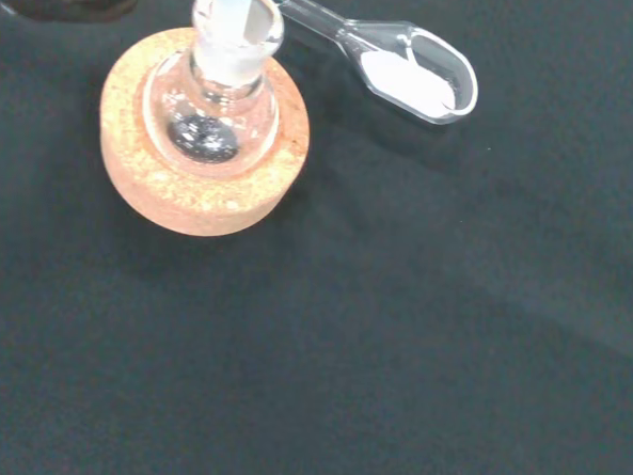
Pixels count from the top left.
If you measured straight from pixel x=125, y=282 to pixel x=210, y=349 with a ruler, what would you get, in inches?

1.6

Looking at this photo, what's the depth of pixel x=125, y=282, in inches?

9.8

What's the camera's distance to pixel x=275, y=191, in inches?

9.9

what depth is pixel x=210, y=349 at
Measure in inches.

9.9

Which is at a greater distance from the camera, pixel x=254, y=404 or pixel x=523, y=362?

pixel x=523, y=362

How much is the distance from pixel x=254, y=404 to pixel x=342, y=284, in inches?

2.4

If I'm looking through this camera, how far away is pixel x=251, y=360, in inches?

10.1

